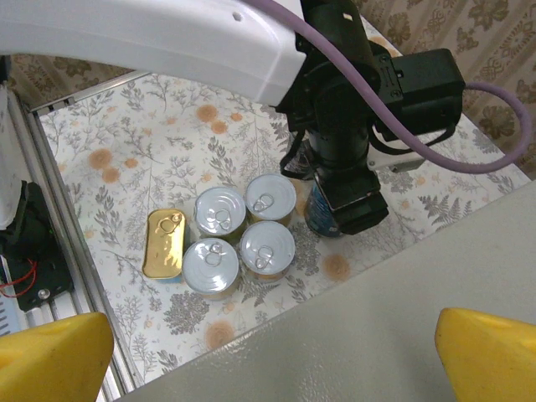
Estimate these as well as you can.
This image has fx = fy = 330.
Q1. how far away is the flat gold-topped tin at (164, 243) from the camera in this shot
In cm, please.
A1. Approximately 45.1 cm

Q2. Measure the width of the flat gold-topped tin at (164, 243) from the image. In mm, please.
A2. Approximately 56 mm

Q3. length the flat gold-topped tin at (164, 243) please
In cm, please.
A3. Approximately 10.0 cm

